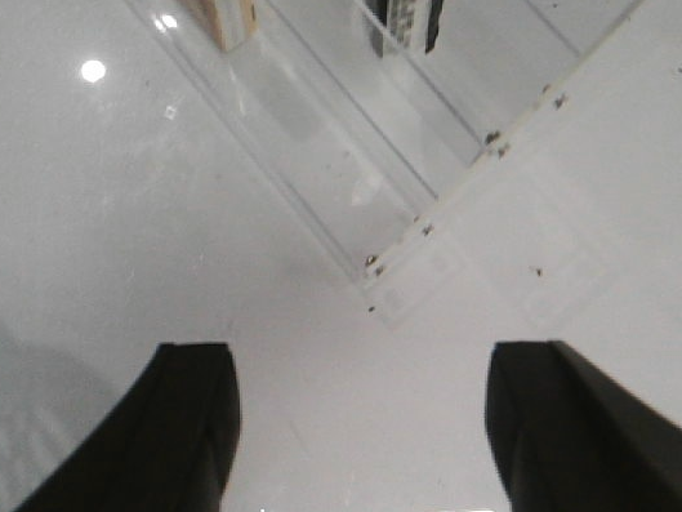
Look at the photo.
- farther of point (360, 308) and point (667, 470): point (360, 308)
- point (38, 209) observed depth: 32.4 cm
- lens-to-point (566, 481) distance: 8.2 cm
